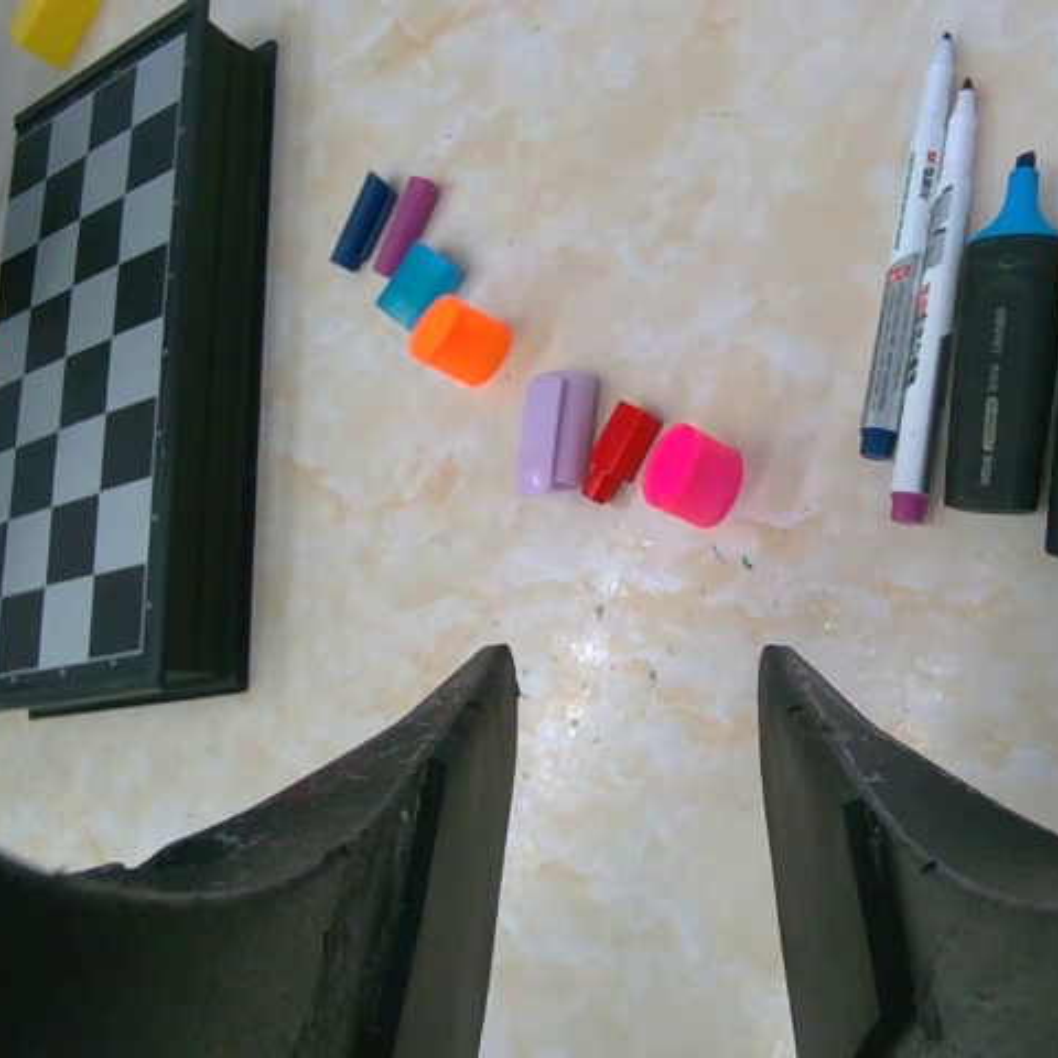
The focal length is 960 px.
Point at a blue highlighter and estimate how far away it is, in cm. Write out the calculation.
Pixel: (1017, 254)
Edge pixels: (988, 512), (1026, 153)
Size in pixels = sqrt((1026 - 988)^2 + (512 - 153)^2) = 361 px
Actual size: about 10.0 cm
Distance from the camera = focal length * actual size / size in pixels = 960 * 10.0 / 361 = 26.6 cm
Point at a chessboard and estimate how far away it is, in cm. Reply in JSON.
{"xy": [109, 563], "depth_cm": 38.8}
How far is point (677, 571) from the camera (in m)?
0.30
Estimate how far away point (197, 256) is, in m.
0.40
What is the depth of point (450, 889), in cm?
9.4
